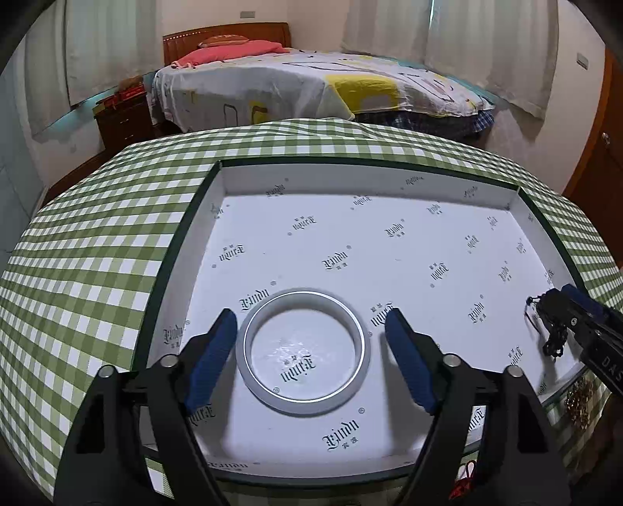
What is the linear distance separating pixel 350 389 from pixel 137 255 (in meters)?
0.181

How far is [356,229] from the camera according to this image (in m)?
0.181

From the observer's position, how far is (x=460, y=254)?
0.168 metres

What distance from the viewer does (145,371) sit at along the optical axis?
0.062 metres

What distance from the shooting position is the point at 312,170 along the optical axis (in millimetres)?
194

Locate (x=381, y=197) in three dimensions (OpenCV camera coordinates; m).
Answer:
(0.064, -0.048, 0.208)

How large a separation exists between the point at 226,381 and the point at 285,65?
663 millimetres

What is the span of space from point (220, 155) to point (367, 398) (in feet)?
0.919

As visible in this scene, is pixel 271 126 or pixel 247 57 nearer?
pixel 271 126

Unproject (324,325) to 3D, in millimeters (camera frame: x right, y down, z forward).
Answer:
(7, 41, 129)

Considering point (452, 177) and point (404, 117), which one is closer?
point (452, 177)

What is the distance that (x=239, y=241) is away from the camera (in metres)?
0.168

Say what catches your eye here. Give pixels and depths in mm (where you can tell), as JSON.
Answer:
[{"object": "white-lined box", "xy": [351, 187], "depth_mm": 205}, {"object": "white bangle", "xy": [360, 352]}, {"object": "red cord", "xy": [465, 483]}, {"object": "bed", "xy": [312, 86], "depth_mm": 376}]

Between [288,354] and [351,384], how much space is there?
3.6 centimetres

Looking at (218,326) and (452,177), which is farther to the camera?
(452,177)

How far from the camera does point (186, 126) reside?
1.044 metres

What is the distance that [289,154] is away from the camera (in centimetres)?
25.7

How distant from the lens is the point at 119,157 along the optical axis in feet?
1.120
